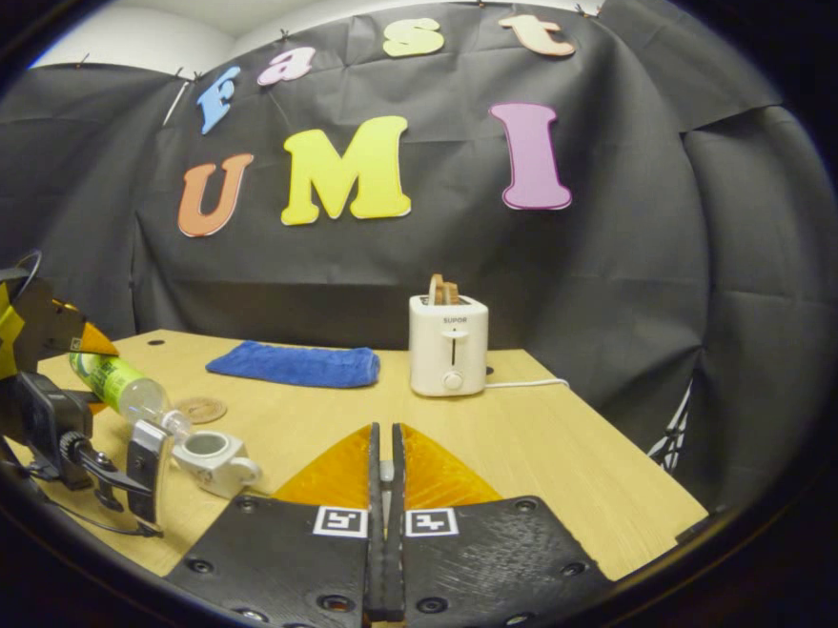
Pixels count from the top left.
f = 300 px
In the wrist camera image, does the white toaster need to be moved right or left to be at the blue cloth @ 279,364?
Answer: left
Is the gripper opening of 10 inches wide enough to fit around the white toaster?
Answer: yes
